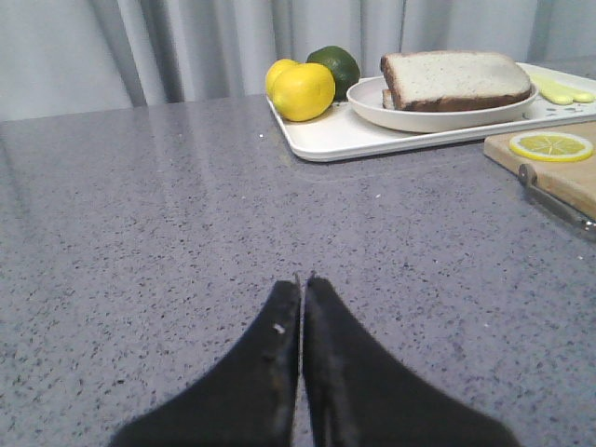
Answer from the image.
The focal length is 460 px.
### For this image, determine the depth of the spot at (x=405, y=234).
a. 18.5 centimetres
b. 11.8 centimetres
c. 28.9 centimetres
c

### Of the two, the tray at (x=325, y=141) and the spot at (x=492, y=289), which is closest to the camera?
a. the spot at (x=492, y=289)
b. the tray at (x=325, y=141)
a

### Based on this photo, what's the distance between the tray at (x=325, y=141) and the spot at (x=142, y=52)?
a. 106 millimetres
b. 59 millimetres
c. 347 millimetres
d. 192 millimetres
c

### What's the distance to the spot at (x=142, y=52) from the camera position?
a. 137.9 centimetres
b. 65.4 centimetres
b

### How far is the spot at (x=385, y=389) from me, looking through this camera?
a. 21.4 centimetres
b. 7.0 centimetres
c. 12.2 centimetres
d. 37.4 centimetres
b

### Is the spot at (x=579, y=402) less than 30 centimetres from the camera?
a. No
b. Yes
b

